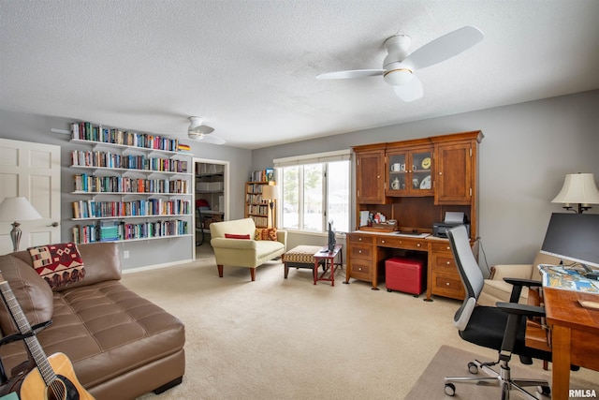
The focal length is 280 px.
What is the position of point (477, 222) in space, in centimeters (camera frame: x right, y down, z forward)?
(229, 29, 354)

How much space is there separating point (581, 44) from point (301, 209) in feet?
14.2

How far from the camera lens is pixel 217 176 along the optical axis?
26.3 ft

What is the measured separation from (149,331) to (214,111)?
110 inches

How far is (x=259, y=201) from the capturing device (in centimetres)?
607

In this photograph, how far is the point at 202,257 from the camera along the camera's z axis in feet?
19.3

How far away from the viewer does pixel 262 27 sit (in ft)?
6.16

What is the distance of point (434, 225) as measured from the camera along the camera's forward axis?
11.6ft

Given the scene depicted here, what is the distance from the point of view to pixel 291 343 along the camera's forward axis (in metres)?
2.39

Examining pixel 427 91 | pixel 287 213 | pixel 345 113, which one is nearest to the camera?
pixel 427 91

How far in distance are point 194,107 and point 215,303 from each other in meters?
2.45

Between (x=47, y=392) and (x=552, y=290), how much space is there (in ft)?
8.46

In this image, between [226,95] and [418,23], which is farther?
[226,95]

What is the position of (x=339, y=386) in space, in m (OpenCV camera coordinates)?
(0.27, 1.25, 1.85)

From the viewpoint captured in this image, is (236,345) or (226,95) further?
(226,95)

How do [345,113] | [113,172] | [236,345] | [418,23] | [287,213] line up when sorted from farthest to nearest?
[287,213] > [113,172] > [345,113] > [236,345] > [418,23]

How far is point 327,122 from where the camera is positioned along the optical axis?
4227mm

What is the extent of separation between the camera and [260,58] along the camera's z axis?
7.50 feet

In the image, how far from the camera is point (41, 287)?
1.84 meters

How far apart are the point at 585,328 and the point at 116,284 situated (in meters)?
3.21

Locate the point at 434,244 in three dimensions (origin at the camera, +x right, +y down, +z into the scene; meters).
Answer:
(1.67, 0.54, 3.40)

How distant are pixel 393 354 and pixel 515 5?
8.36 feet

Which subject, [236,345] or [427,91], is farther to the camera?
[427,91]
